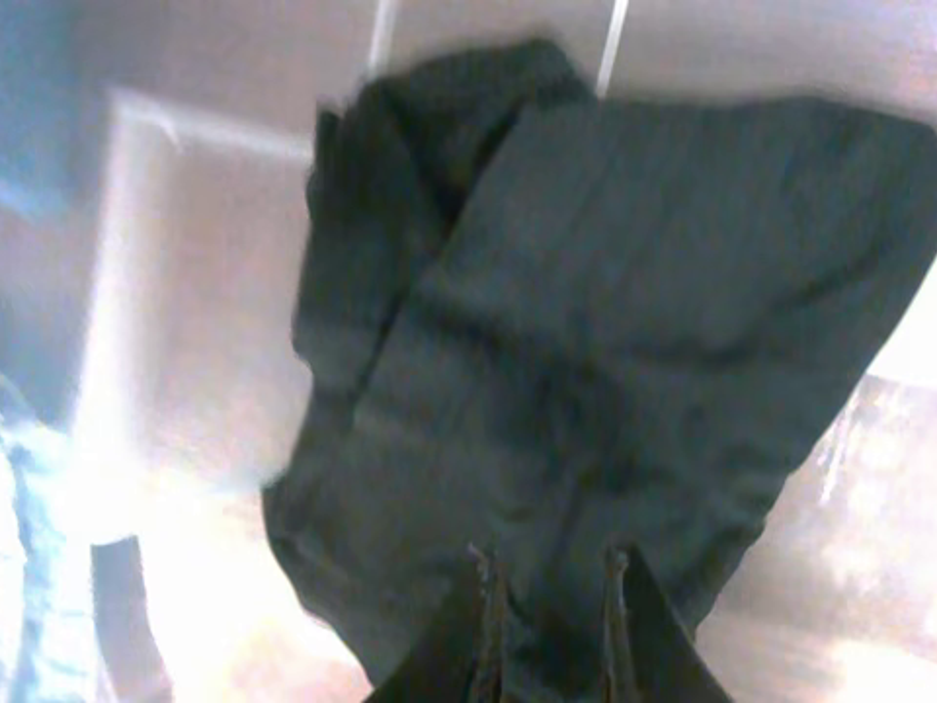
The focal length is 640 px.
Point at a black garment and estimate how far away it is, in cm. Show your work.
Location: (615, 311)
Opposite edges: (296, 336), (811, 447)
Apparent size = √((811 − 296)² + (447 − 336)²) = 527 px
Actual size ≈ 16.4 cm
Distance from the camera = focal length × actual size / apparent size = 640 × 16.4 / 527 = 19.9 cm
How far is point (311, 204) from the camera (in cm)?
19.8
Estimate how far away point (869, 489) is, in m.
0.201
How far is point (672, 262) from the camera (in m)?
0.180
